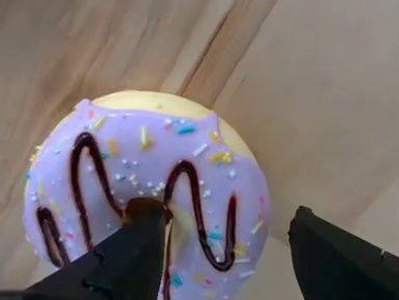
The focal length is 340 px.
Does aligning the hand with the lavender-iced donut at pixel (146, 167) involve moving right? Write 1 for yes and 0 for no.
0
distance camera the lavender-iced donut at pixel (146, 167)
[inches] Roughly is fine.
around 4 inches
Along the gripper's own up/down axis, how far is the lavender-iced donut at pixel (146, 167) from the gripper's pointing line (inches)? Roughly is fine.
1 inch up
